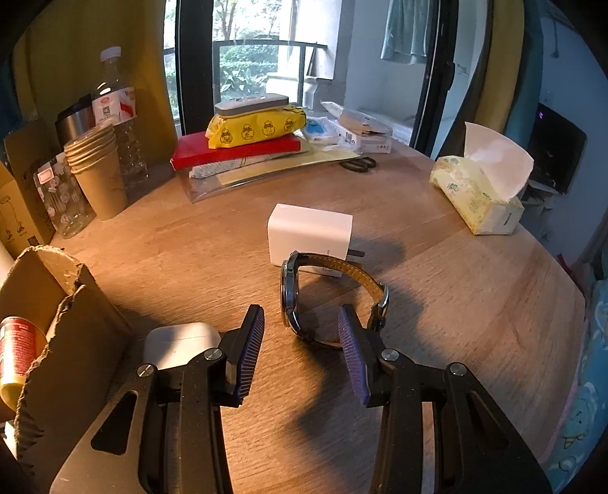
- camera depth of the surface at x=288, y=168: 12 in.
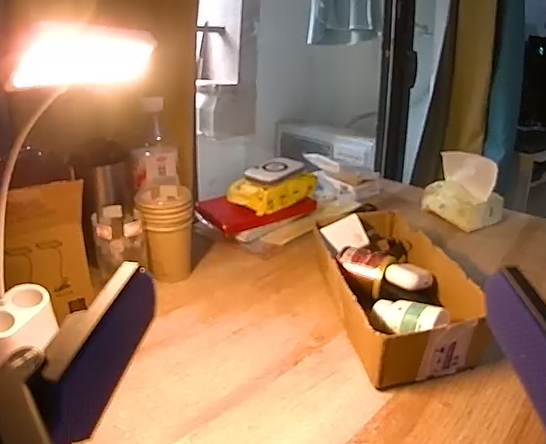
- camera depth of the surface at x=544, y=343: 3 in.
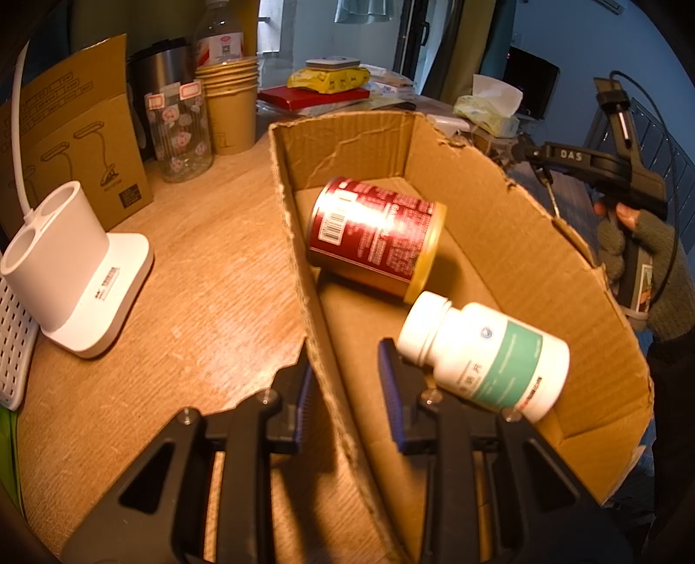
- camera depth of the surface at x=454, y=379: 4 in.
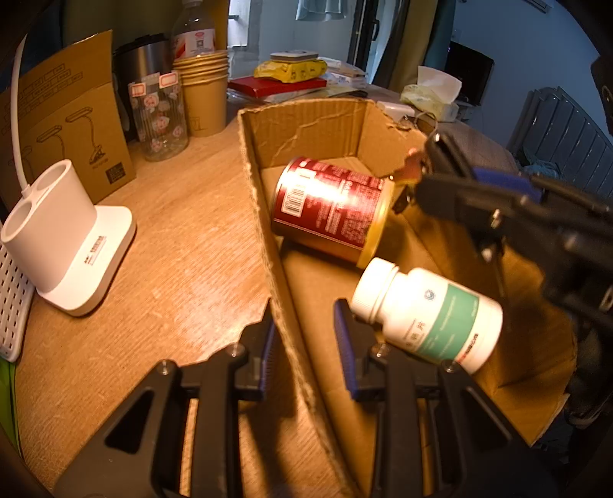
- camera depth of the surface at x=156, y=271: 5 in.
